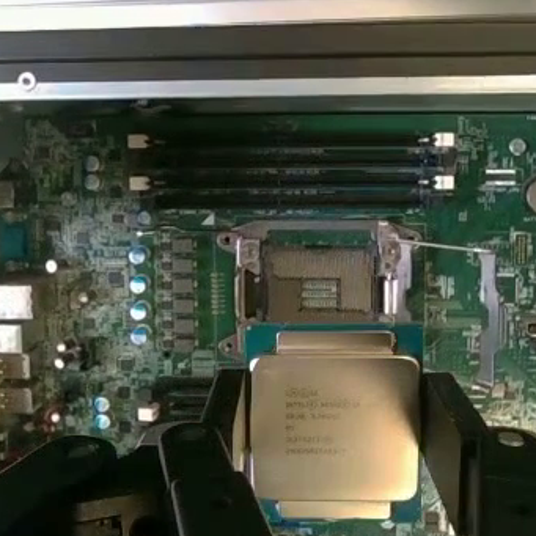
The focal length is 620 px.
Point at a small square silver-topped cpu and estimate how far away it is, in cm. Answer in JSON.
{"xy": [335, 418], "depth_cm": 14.0}
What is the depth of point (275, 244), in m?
0.322
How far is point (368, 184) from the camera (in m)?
0.317
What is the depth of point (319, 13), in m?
0.161
